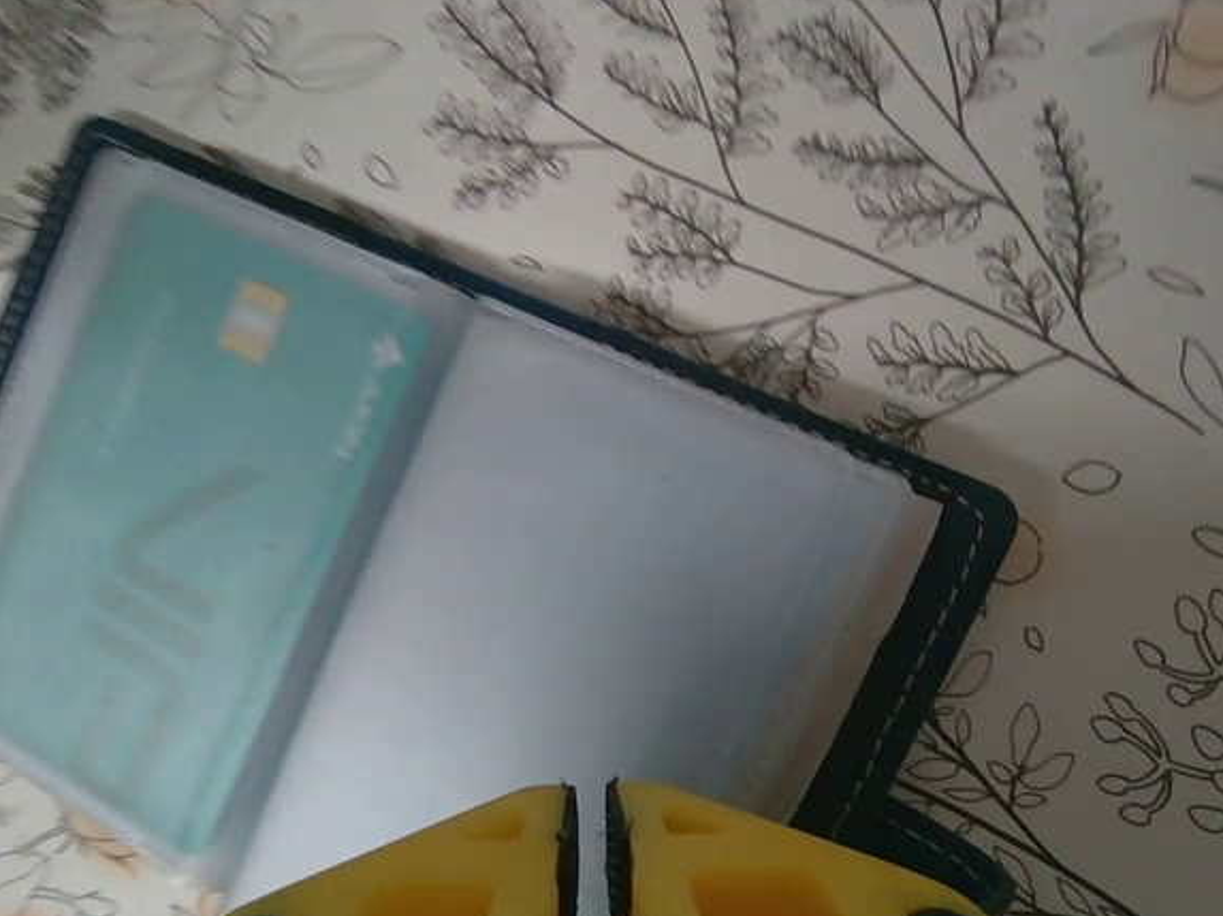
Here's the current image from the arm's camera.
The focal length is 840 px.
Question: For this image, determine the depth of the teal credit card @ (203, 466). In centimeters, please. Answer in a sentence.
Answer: The distance between the lens and the teal credit card @ (203, 466) is 12.3 cm.

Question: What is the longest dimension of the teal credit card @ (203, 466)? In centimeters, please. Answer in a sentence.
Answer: The maximum extent of the teal credit card @ (203, 466) is roughly 8.7 cm.

